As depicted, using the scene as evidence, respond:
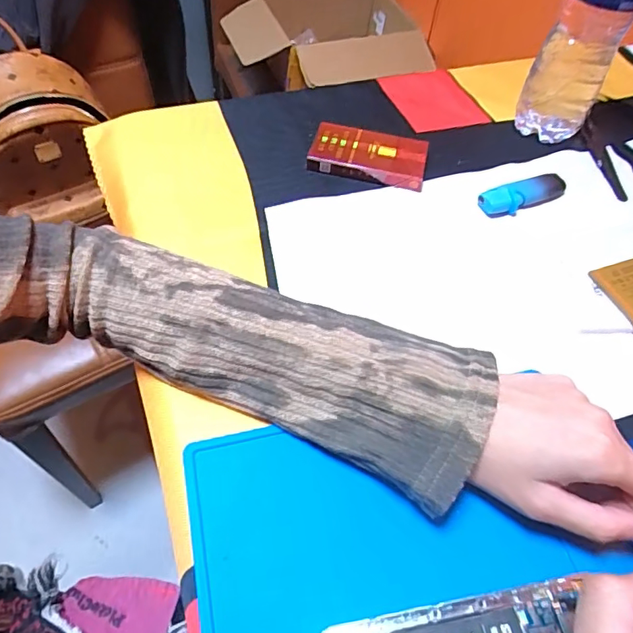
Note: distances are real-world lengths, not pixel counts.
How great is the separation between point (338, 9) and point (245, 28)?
0.217m

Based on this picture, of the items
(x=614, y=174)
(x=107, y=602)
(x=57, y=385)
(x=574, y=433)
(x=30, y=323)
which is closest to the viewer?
(x=574, y=433)

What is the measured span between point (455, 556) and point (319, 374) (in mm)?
117

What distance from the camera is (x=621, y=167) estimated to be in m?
0.468

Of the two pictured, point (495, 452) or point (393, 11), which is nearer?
point (495, 452)

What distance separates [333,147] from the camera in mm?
435

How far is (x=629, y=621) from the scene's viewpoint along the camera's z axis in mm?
170

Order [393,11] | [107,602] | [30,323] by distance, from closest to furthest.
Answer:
[30,323], [107,602], [393,11]

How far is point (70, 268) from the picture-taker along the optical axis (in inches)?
11.10

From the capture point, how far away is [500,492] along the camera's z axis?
250mm

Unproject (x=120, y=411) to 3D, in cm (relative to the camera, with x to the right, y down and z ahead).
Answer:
(-40.7, 19.7, 102.9)

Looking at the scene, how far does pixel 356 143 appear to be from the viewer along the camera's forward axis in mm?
439

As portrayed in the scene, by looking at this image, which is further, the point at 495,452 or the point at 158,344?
the point at 158,344

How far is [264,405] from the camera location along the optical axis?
28.1cm

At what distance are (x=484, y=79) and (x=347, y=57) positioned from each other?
1.688 ft

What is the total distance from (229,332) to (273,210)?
0.531ft

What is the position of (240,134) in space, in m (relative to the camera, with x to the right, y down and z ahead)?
(-0.072, -0.172, 0.469)

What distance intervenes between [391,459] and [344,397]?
0.040 meters

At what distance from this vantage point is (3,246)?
25.5 centimetres

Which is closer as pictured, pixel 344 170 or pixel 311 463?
pixel 311 463

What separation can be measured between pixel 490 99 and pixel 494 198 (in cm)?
20.2

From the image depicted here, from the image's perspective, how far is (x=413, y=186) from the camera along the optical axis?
423 mm

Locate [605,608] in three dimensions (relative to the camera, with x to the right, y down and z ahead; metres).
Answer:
(0.101, 0.102, 0.172)
